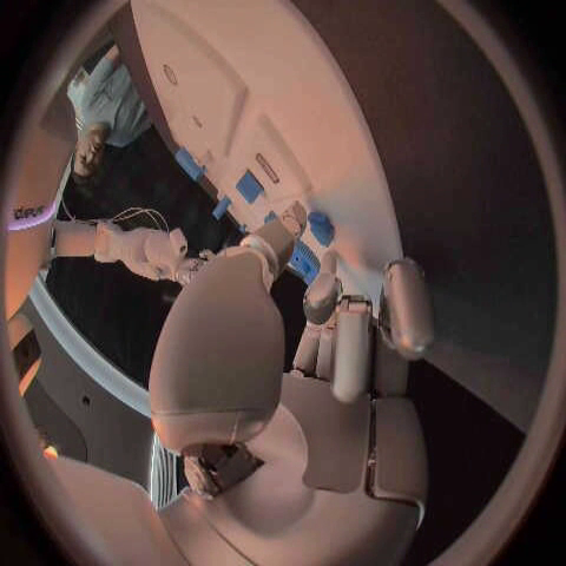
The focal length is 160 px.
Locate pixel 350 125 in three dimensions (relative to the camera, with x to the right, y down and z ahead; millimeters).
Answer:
(28, -55, 51)

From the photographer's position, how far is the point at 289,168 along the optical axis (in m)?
0.093

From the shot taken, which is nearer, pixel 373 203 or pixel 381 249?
pixel 373 203

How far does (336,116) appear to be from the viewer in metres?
0.052

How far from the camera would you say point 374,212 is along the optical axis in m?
0.080

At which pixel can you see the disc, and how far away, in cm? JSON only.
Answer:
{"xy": [320, 228], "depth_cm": 11.9}

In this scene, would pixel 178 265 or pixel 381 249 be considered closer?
pixel 381 249

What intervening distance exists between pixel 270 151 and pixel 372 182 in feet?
0.215

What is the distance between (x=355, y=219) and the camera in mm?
97

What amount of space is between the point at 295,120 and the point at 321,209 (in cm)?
5.8

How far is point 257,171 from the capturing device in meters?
0.125

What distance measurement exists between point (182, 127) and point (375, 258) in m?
0.272

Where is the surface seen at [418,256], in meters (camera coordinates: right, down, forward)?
(0.081, -0.014, 0.076)

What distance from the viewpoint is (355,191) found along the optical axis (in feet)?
0.260

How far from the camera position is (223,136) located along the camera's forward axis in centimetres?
11.4

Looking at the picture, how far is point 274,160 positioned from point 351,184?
5.4 centimetres

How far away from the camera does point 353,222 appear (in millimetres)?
101

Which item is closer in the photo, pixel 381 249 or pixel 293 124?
pixel 293 124
